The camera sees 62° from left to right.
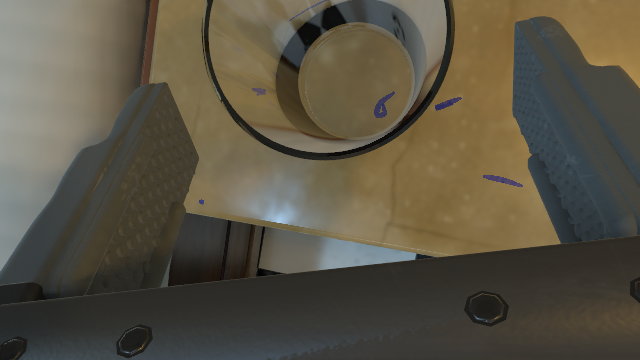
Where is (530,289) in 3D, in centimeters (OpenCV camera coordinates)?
(2.4, 1.3, 6.1)

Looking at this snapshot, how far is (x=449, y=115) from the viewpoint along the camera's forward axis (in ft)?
0.876

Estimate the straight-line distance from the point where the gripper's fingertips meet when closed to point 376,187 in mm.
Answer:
128

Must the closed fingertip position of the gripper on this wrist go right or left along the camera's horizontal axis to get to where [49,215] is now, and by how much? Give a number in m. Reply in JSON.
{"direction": "left", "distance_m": 0.062}

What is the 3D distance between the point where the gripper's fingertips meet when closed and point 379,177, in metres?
0.127

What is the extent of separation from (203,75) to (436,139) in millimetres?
128

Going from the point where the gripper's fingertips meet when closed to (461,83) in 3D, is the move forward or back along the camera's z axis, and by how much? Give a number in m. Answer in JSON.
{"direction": "forward", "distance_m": 0.114}

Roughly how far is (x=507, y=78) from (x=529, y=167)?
5.80 inches

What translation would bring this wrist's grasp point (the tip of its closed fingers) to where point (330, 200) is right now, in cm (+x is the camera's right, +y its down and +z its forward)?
(0.0, 3.5, 12.7)

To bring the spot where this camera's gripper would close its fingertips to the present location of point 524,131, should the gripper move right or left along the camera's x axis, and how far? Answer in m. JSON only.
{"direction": "right", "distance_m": 0.048}

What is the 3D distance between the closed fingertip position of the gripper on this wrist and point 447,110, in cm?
13.0

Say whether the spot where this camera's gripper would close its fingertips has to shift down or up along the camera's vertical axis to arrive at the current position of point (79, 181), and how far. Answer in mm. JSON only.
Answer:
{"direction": "down", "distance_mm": 24}

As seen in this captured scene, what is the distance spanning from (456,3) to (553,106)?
175 mm

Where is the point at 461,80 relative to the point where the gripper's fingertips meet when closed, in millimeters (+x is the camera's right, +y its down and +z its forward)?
(65, -26, 113)

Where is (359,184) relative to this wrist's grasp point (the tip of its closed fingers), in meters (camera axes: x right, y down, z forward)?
(0.015, 0.026, 0.124)

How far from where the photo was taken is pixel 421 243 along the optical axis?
0.273 meters

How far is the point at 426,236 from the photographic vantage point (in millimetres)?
272

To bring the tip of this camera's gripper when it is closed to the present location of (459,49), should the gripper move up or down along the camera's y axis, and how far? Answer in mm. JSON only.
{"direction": "up", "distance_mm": 41}

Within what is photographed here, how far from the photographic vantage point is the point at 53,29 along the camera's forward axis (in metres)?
0.296

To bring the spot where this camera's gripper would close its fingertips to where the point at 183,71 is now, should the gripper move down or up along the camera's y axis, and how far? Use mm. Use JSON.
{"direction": "up", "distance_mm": 35}
